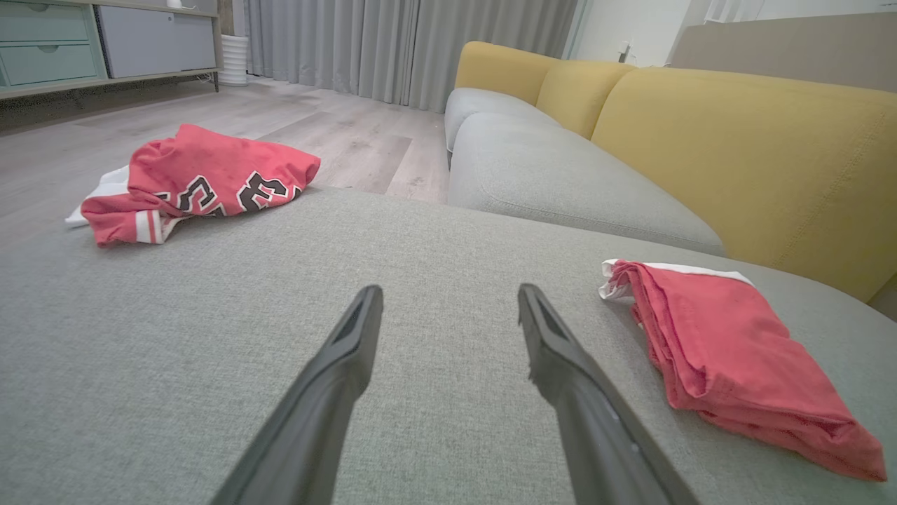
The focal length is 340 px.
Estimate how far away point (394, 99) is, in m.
3.465
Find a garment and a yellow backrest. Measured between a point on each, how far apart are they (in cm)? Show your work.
Garment: at (204, 172), depth ≈ 30.2 cm
Yellow backrest: at (767, 149), depth ≈ 70.2 cm
Difference in the image plane ≈ 91.6 cm
Depth difference = 70.2 - 30.2 = 40.0 cm
Distance = √(difference in the image plane² + depth difference²) = √(91.6² + 40.0²) = 100.0 cm
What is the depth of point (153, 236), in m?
0.269
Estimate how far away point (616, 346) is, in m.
0.261
